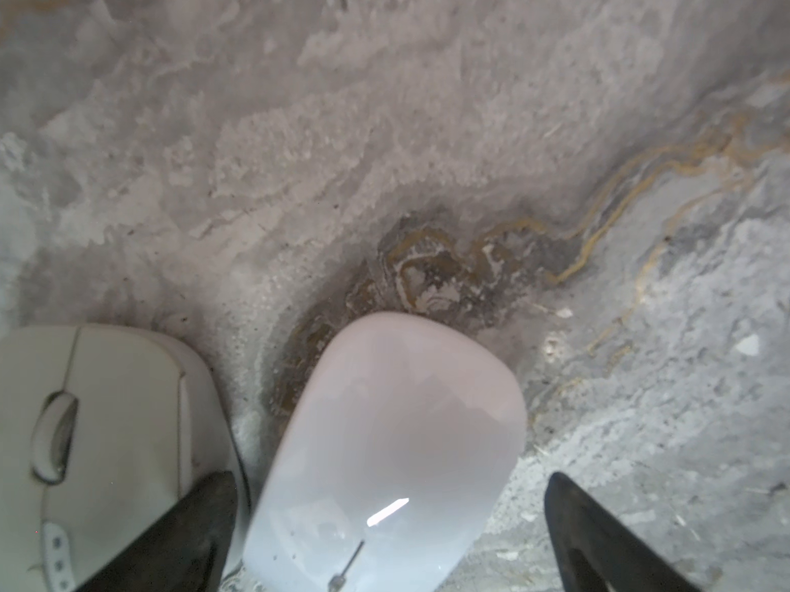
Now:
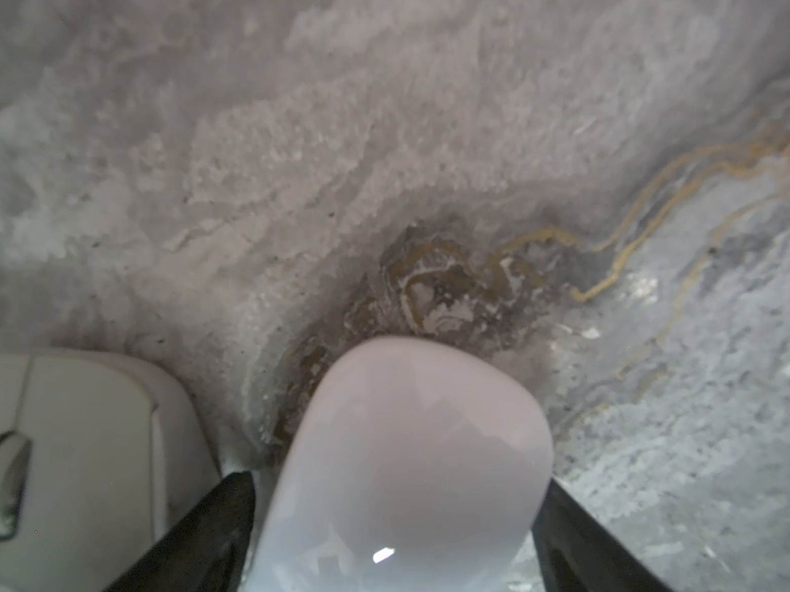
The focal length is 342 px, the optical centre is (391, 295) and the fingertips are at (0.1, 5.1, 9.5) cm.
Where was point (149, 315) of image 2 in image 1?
[175, 295]
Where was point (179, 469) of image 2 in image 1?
[201, 432]
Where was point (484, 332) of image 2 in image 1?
[470, 312]
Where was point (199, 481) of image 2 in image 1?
[217, 446]
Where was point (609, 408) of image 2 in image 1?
[583, 382]
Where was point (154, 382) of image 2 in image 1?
[181, 353]
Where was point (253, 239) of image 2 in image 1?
[268, 228]
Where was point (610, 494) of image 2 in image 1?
[587, 463]
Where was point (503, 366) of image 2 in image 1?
[486, 343]
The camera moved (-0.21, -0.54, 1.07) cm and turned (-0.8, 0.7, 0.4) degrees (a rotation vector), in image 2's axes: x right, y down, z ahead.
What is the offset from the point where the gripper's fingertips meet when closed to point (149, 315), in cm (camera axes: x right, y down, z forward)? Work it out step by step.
Same point in image 1: (175, 295)
Lens distortion: small
Without the rotation = (175, 295) rotated by (0.8, -0.7, -0.4) degrees = (169, 292)
Disparity in y = 292 - 315 = -23 px
Pixels from centre = 292 - 295 = -3 px
Depth = (focal length · move down - pixels from centre · move ahead) / disparity = (342 · (-0.54) - (-3) · 1.07) / (-23) = (-184.68 - (-3.21)) / (-23) = -181.47 / (-23) = 7.9 cm
Right of the camera = (x - centre x) · depth / focal length = (149 - 391) · 7.9 / 342 = -5.6 cm
Down from the camera = (y - centre y) · depth / focal length = (315 - 295) · 7.9 / 342 = 0.5 cm
From the fingertips = (right, down, depth) - fingertips = (-5.6, 0.5, 7.9) - (0.1, 5.1, 9.5) = (-5.7, -4.6, -1.6) cm
Is that point where the fingertips would close? no
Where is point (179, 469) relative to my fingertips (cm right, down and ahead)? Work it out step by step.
Same point in image 1: (201, 432)
Lens distortion: small
Without the rotation = (201, 432) rotated by (0.8, -0.7, -0.4) degrees = (198, 429)
Disparity in y = 429 - 469 = -40 px
Pixels from centre = 429 - 295 = 134 px
Depth = (focal length · move down - pixels from centre · move ahead) / disparity = (342 · (-0.54) - 134 · 1.07) / (-40) = (-184.68 - 143.38) / (-40) = -328.06 / (-40) = 8.2 cm
Right of the camera ≈ -5.1 cm
Down from the camera ≈ 3.9 cm
From the fingertips = (right, down, depth) - fingertips = (-5.1, 3.9, 8.2) - (0.1, 5.1, 9.5) = (-5.2, -1.2, -1.3) cm
Is that point where the fingertips would close? no
